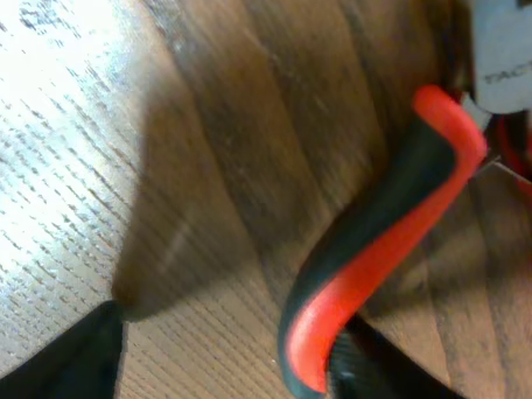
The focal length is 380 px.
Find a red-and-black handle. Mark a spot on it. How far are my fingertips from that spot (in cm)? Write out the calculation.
Where the fingertips would meet: at (223, 324), depth ≈ 9.5 cm
Red-and-black handle: at (376, 235), depth ≈ 7.2 cm
Forward = object depth - fingertip depth = 7.2 - 9.5 = -2.3 cm
Right of the fingertips ≈ 2.9 cm
Down from the fingertips ≈ -2.5 cm
Distance = √(forward² + right² + down²) = √((-2.3)² + 2.9² + (-2.5)²) = 4.5 cm
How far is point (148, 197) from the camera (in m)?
0.078
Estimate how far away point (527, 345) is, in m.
0.102
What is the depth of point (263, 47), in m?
0.061
